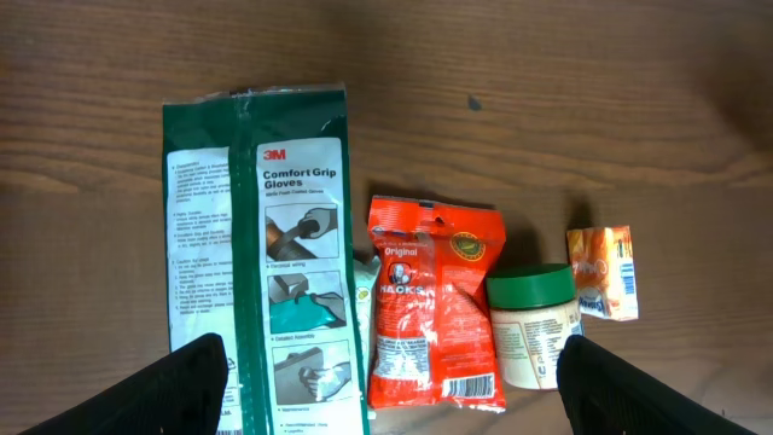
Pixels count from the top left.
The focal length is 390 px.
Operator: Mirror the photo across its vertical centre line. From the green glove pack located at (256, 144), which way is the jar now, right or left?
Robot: left
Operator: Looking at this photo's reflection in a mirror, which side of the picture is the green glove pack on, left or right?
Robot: right
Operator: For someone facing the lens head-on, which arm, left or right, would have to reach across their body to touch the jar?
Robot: right
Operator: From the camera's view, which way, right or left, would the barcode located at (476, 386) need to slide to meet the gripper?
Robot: left
